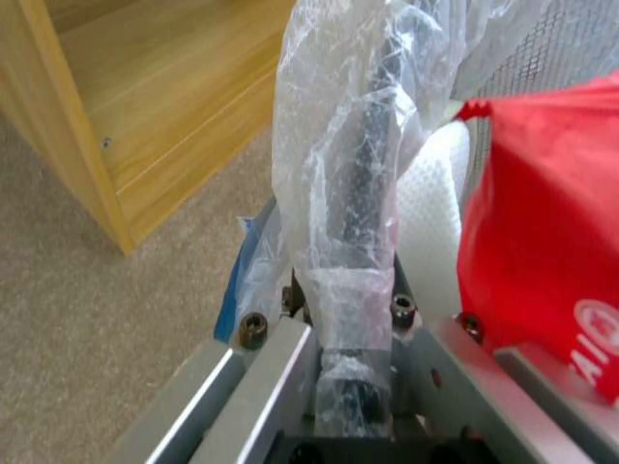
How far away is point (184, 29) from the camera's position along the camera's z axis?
56.4cm

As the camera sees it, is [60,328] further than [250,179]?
No

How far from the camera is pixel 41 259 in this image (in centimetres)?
43.3

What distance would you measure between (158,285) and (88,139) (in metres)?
0.169

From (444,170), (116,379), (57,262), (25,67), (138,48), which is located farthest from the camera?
(138,48)

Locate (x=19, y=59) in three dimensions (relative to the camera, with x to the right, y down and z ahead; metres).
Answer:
(-0.294, -0.130, 0.320)

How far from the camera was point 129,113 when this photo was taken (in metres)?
0.450

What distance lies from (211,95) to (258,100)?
89 millimetres

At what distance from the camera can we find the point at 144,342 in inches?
15.94

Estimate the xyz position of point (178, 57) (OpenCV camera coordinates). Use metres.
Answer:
(-0.218, -0.216, 0.525)

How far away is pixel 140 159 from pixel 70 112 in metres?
0.108

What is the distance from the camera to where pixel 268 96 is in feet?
1.889

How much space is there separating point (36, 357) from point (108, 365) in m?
0.082

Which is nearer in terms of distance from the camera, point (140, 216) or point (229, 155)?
point (140, 216)

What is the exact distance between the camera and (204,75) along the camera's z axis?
51.5cm

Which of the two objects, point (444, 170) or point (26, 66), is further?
point (26, 66)

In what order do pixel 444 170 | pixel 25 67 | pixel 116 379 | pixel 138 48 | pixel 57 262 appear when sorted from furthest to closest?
pixel 138 48, pixel 57 262, pixel 116 379, pixel 25 67, pixel 444 170

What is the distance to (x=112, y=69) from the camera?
1.596ft

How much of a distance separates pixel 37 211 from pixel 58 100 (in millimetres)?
233

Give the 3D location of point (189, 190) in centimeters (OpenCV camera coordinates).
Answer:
(-19.2, -4.9, 50.9)

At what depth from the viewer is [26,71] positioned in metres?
0.328

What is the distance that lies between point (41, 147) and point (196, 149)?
22.6cm

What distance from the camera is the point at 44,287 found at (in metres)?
0.416
